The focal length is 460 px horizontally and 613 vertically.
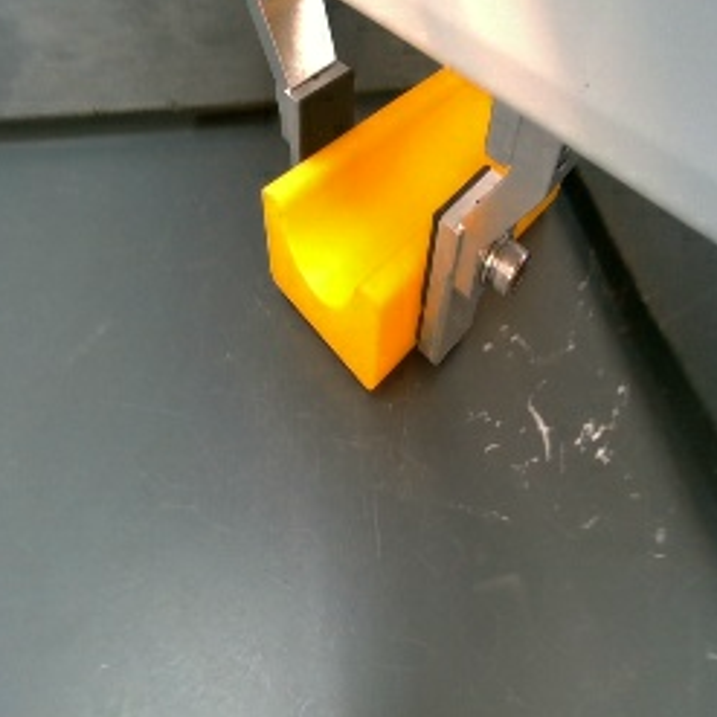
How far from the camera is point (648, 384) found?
0.456 feet

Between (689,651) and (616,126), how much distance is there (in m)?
0.093

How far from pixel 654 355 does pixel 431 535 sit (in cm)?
8.4

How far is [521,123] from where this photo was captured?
9.5 centimetres

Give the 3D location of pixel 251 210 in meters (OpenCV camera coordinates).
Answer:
(-0.042, -0.043, 0.176)

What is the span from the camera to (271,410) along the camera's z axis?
0.133 metres

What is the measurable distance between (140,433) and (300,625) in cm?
6.2

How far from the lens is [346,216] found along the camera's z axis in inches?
5.67

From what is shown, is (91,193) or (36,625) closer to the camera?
(36,625)

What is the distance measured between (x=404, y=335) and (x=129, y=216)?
0.117 m

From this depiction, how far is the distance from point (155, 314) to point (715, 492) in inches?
6.68

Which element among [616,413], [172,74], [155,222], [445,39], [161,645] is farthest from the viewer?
[172,74]

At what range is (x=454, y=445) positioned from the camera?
0.128 m

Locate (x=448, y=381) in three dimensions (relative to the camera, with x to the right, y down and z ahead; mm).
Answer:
(27, 5, 138)

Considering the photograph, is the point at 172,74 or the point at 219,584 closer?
the point at 219,584

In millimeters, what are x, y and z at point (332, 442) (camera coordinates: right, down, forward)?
(-7, 18, 128)

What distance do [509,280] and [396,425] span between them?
0.043 m

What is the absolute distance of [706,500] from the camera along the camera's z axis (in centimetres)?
12.1

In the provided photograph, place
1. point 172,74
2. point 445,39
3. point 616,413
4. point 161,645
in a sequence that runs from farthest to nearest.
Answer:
point 172,74 > point 616,413 > point 161,645 > point 445,39

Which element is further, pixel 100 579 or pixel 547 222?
pixel 547 222

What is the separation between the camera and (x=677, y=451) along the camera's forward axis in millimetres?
128

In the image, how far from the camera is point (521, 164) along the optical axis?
9.9 centimetres

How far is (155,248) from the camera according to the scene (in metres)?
0.165
